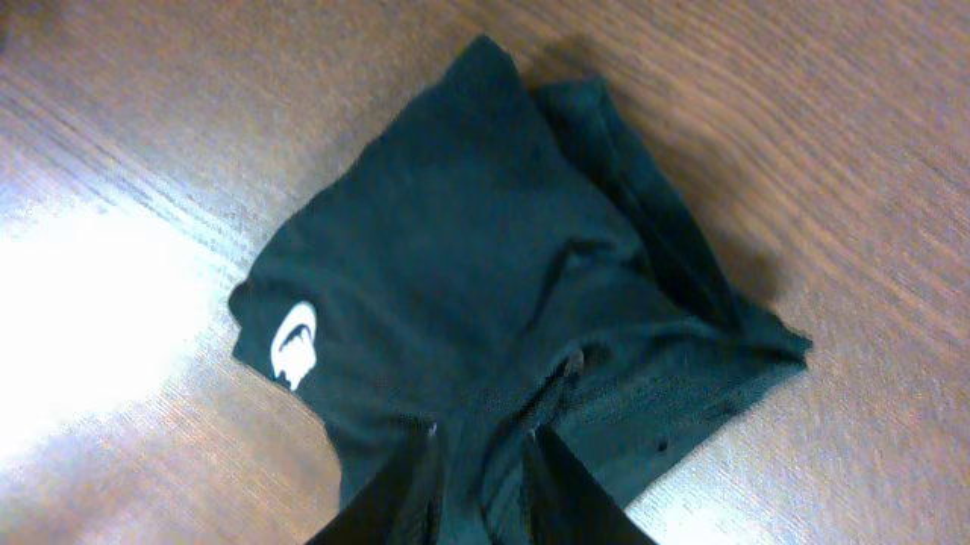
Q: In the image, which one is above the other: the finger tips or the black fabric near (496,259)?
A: the black fabric near (496,259)
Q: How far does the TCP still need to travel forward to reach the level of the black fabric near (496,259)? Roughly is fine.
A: 8 cm
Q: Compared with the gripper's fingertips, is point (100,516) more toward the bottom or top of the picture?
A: bottom
